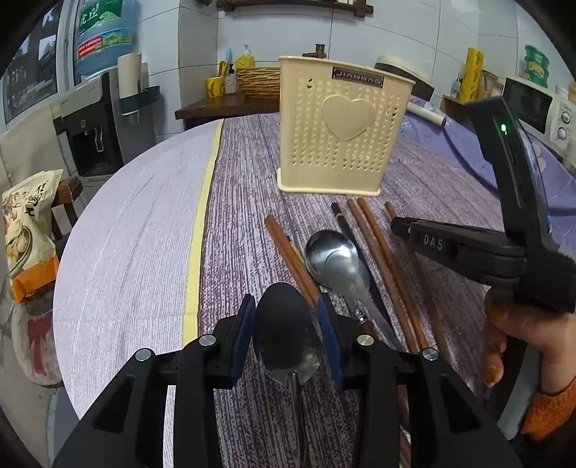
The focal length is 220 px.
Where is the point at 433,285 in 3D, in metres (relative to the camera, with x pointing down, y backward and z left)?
(0.040, -0.169, -0.134)

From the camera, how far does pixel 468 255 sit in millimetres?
79

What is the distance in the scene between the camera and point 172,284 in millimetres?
158

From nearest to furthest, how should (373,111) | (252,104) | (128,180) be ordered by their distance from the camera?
(373,111) → (128,180) → (252,104)

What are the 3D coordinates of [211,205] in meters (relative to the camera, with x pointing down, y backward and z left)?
(-0.041, -0.231, 0.084)

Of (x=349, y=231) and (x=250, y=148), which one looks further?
(x=250, y=148)

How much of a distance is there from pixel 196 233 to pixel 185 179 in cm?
11.7

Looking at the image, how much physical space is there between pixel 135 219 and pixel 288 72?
0.223m

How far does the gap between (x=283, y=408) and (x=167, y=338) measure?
8.9cm

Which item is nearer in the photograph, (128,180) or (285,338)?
(285,338)

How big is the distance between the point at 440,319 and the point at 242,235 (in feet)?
0.628

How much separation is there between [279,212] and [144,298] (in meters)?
0.154

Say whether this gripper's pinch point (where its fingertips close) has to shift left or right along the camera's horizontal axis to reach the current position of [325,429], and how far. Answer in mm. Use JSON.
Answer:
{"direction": "right", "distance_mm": 22}

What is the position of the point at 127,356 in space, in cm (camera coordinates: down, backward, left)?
(8.1, -10.9, 11.2)

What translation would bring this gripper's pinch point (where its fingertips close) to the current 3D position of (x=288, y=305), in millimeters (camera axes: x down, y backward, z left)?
(-2, 21, 0)

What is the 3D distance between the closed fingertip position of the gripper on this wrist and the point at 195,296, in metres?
0.073

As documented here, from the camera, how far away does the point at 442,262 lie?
100mm

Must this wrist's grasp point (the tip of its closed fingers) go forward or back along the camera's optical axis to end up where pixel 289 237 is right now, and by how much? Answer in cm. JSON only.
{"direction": "forward", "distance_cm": 7.2}

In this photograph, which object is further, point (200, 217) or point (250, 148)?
point (250, 148)

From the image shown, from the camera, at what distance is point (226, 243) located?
0.192 meters

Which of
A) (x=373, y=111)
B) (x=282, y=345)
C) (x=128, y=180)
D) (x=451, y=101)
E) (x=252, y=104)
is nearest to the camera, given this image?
(x=282, y=345)

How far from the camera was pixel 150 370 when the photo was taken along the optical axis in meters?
0.056

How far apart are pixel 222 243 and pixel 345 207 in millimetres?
138

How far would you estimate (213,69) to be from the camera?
83.2 cm

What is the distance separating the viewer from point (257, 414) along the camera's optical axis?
0.322ft

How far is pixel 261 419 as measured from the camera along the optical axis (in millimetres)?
96

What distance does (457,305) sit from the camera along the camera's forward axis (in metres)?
0.152
